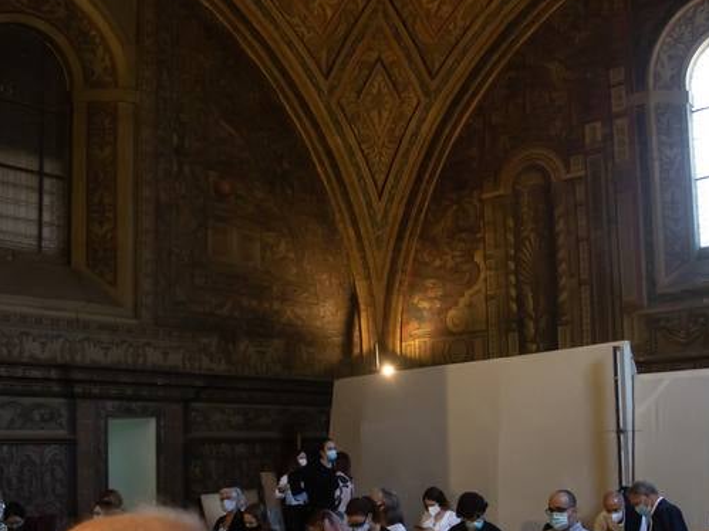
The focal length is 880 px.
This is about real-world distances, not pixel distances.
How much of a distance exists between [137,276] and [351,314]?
380 cm

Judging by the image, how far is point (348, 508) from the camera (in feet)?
23.3

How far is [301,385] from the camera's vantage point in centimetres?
1326

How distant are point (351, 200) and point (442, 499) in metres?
6.82

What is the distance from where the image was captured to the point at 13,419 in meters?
10.3

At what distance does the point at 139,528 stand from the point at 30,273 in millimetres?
10683

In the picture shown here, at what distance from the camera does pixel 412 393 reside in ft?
39.1

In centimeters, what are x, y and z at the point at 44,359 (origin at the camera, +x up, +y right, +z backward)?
(-118, -371, -1062)

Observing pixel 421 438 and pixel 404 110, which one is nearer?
pixel 421 438

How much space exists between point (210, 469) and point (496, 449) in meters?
4.04

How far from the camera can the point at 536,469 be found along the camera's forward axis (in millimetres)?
10095

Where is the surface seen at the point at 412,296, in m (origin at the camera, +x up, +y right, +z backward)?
(-0.54, 0.93, -13.84)

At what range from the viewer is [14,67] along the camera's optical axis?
11.8 m

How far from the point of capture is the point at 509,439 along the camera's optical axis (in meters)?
10.4

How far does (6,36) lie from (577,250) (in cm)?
791

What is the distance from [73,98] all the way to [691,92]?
8.15 meters

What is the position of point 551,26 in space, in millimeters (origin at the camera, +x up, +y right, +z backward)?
(3317, 2831, -12947)

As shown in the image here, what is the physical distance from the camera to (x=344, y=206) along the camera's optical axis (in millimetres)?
14149

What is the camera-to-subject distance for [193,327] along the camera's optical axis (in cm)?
1220

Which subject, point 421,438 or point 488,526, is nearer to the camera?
point 488,526

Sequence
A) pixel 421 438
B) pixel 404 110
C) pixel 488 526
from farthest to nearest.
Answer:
pixel 404 110 → pixel 421 438 → pixel 488 526

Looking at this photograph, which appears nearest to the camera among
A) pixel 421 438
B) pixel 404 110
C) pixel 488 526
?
pixel 488 526
